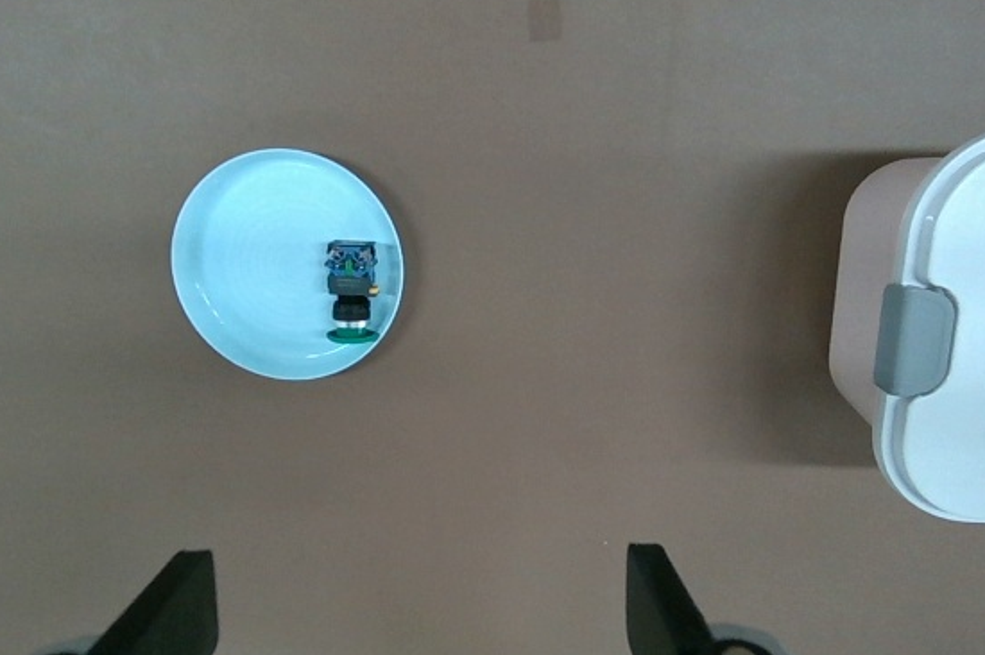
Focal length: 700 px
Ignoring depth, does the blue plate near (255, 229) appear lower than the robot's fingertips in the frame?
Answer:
no
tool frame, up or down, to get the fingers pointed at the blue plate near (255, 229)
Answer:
up
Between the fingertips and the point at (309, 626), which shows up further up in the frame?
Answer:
the fingertips
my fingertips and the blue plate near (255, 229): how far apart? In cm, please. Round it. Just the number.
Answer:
44
